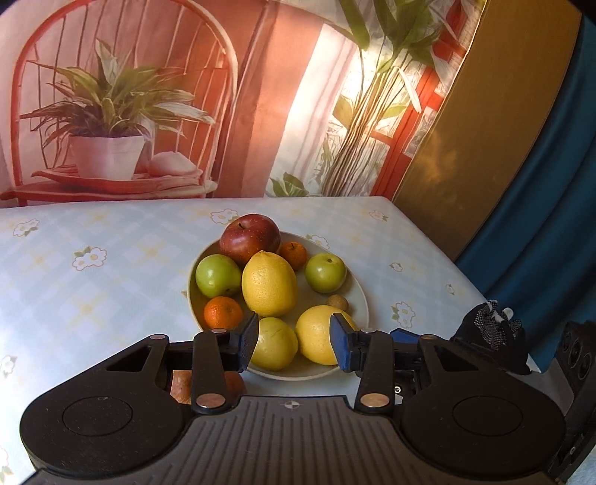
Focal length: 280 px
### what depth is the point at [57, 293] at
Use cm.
21.5cm.

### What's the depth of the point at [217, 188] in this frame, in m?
0.529m.

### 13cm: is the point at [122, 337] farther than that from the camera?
Yes.

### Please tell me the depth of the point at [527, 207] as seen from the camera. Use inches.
21.8in.

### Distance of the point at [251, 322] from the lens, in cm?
12.5cm.

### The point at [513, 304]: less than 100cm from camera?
Yes.

